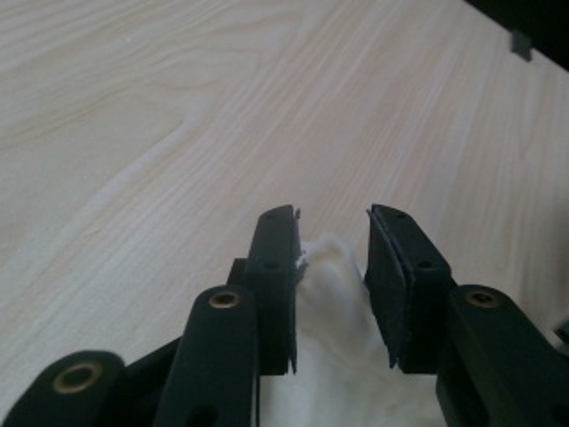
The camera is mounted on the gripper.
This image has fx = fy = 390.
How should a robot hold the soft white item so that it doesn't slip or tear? Pinch a thick fold of it firmly but gently, and lift it slowly.
The cloth at x=331, y=294 is how far from the camera? Use centimetres. Round it. From the lens, the cloth at x=331, y=294 is about 13 cm away.
Farther one, pixel x=123, y=312 or pixel x=360, y=32? As for pixel x=123, y=312 and pixel x=360, y=32, the farther away is pixel x=360, y=32.
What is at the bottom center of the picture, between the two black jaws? It is a piece of soft white fabric, like a cloth.
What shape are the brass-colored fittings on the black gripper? They are round, like small rings.
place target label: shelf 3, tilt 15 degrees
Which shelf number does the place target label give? The label gives shelf 3.
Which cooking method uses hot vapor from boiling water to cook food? Steaming
